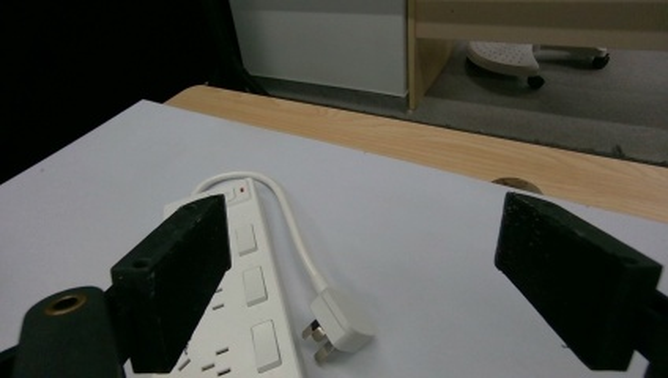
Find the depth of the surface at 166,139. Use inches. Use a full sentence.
The z-distance from the camera to the surface at 166,139 is 17.8 inches.
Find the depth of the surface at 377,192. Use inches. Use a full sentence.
The z-distance from the camera to the surface at 377,192 is 12.6 inches.
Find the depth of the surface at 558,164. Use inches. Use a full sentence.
The z-distance from the camera to the surface at 558,164 is 13.3 inches.
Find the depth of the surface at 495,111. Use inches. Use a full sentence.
The z-distance from the camera to the surface at 495,111 is 55.4 inches.
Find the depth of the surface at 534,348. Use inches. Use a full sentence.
The z-distance from the camera to the surface at 534,348 is 8.0 inches.
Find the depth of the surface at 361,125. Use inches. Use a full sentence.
The z-distance from the camera to the surface at 361,125 is 17.4 inches.
